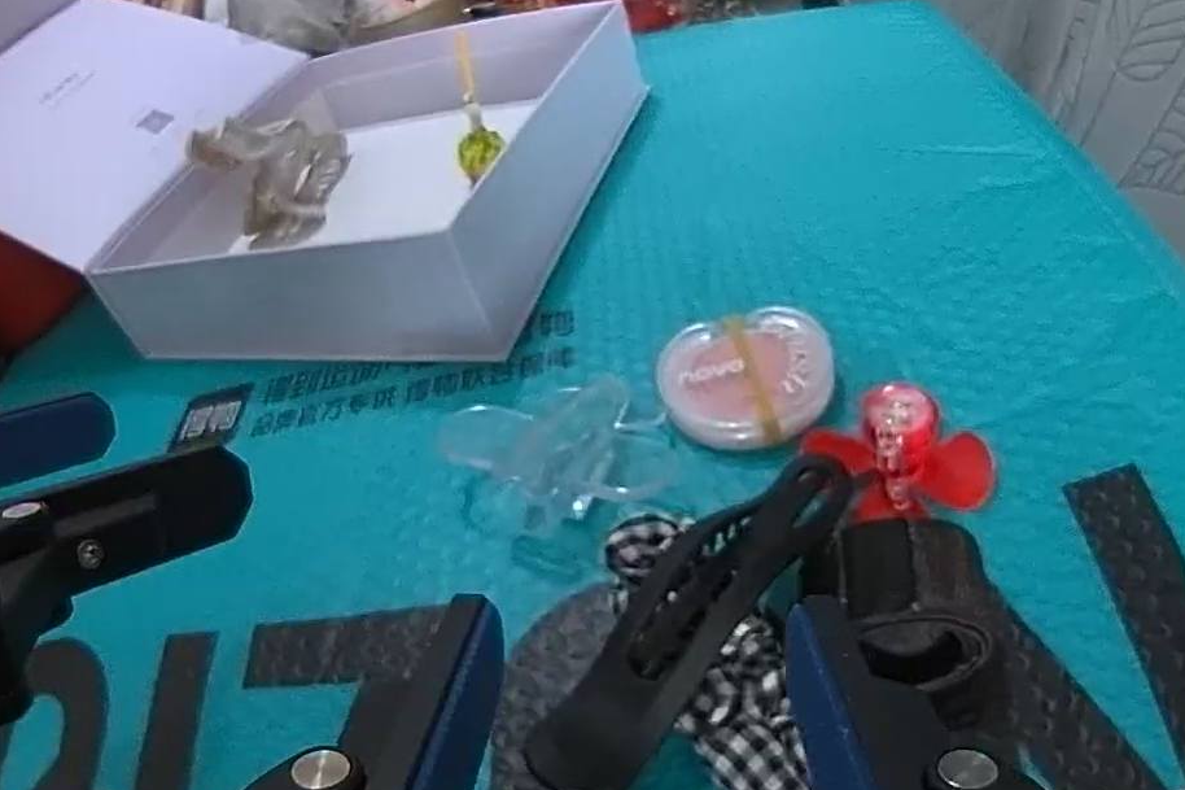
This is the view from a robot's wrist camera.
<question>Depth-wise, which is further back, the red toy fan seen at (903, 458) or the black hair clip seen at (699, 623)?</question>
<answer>Probably the red toy fan.</answer>
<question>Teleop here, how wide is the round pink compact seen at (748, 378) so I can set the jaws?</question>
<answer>5.5 cm, roughly.</answer>
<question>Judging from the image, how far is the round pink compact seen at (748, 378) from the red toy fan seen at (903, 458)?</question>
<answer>Around 6.2 cm, point to point.</answer>
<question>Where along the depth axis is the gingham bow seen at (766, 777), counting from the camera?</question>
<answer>15.1 cm, roughly.</answer>
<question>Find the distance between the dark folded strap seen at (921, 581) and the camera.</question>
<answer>15.3 cm from the camera.</answer>
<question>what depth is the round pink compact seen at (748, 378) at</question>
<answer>Around 24.1 cm.</answer>
